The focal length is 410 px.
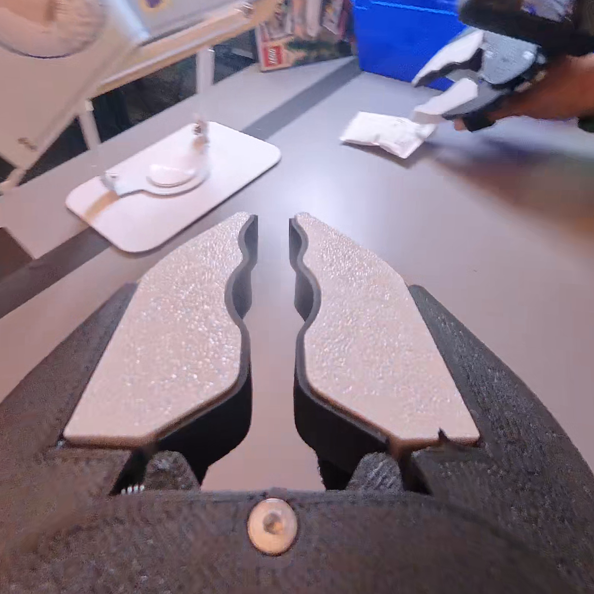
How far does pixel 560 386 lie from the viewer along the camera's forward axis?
0.292 m

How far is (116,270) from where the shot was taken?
0.386 metres

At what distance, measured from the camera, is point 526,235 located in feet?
1.231

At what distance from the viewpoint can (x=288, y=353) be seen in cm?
32.0

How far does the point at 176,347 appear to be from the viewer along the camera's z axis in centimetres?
8.0

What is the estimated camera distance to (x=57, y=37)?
23.6cm

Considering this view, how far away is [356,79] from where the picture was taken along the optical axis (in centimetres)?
59.7

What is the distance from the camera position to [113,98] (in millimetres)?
1629

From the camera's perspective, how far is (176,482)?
0.197 feet

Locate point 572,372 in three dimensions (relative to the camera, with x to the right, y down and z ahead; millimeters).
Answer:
(186, 48, 297)

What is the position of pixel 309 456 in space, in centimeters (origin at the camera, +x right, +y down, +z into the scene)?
(0.7, 9.8, 27.5)
